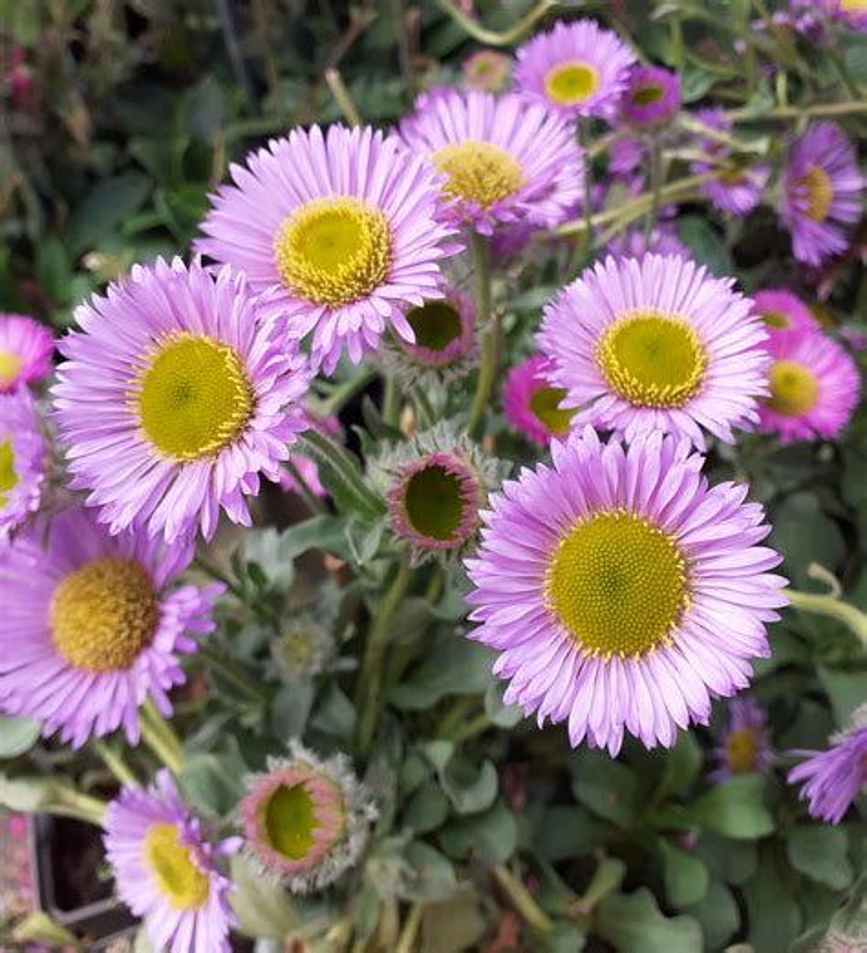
Width-wise, the yellow disc floret at (x=617, y=586) comes in at 1.7 centimeters.
The direct distance between the yellow disc floret at (x=617, y=586) and the flower stem at (x=489, y=330) works out to 4.3 centimeters.
To fit around the seaside daisy at (x=624, y=589), the fingers should spread 3.8 centimeters.
The segment joining the seaside daisy at (x=624, y=589) and the green leaf at (x=734, y=809) has a length of 7.0 centimeters.
Of the green leaf at (x=734, y=809) and the seaside daisy at (x=624, y=589), the one with the larger depth is the green leaf.
The real-world width of the green leaf at (x=734, y=809) is close to 1.3 centimeters.
In this image, the depth of the yellow disc floret at (x=617, y=586) is roughly 18.5 centimeters.
